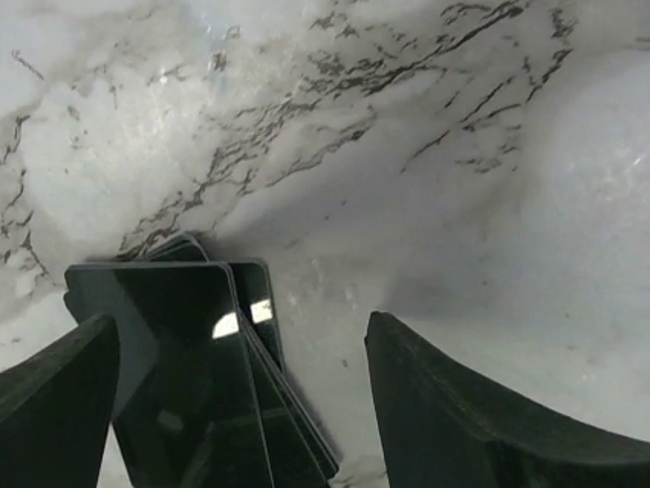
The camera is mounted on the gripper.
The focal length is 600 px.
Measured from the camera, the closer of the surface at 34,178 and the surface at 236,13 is the surface at 236,13.
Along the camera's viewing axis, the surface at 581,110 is 0.130 metres out.
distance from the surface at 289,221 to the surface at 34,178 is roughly 0.079 metres
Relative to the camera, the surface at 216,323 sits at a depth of 0.167 metres.
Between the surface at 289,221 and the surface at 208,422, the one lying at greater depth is the surface at 208,422.
